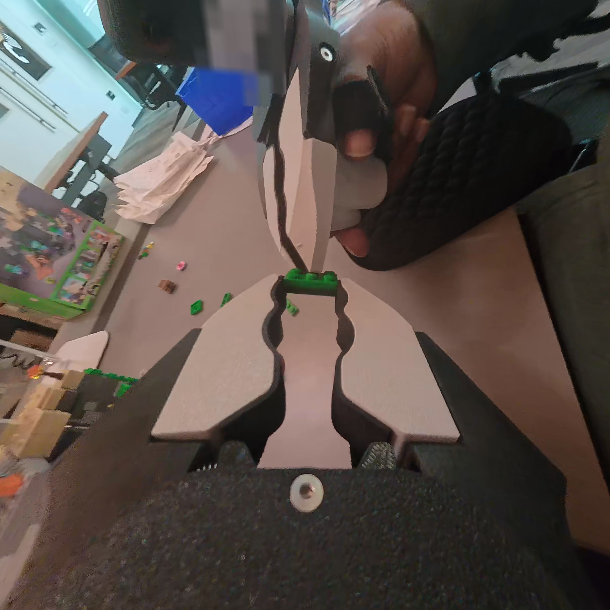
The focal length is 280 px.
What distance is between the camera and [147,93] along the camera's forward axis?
292.1 cm

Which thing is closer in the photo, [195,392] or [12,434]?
[195,392]

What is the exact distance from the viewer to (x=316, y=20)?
11.7 centimetres

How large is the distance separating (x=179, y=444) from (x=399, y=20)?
8.96 inches

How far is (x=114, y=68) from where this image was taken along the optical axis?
9.311 ft

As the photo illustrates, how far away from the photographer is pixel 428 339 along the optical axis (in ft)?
0.293

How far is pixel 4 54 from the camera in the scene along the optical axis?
3809 mm

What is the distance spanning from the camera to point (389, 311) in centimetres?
10.3

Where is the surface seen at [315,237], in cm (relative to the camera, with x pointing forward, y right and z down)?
(12.4, 0.5, -3.0)

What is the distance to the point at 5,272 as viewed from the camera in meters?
0.455

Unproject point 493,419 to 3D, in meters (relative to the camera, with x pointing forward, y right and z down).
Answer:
(0.066, 0.045, 0.027)

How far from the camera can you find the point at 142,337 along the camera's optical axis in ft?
1.294

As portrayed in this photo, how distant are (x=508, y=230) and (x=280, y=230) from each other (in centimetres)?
16.9

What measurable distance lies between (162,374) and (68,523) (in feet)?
0.110

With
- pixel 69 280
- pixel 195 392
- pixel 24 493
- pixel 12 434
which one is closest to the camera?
pixel 195 392

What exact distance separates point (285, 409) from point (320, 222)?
162 millimetres

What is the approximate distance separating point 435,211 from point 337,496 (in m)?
0.216

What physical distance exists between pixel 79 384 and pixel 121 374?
4.58 inches

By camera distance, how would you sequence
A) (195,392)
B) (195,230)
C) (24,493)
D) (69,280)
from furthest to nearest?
1. (69,280)
2. (195,230)
3. (24,493)
4. (195,392)

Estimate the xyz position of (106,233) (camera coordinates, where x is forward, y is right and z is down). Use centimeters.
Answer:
(59.4, -41.3, -15.0)

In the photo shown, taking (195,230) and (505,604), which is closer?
(505,604)

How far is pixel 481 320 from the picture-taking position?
18.1 cm

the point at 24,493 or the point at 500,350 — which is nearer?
the point at 500,350
